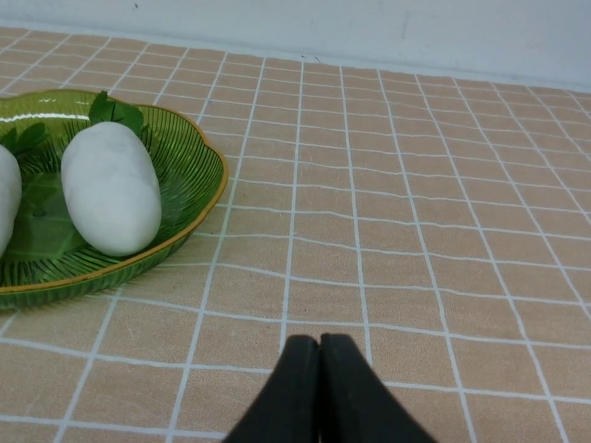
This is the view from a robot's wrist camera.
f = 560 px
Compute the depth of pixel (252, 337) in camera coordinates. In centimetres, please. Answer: 31.8
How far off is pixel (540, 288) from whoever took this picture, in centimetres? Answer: 38.1
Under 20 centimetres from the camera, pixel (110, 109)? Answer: No.
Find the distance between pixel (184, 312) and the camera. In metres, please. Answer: 0.329
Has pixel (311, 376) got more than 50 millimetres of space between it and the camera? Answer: Yes.
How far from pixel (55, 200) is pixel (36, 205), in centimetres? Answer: 1.4
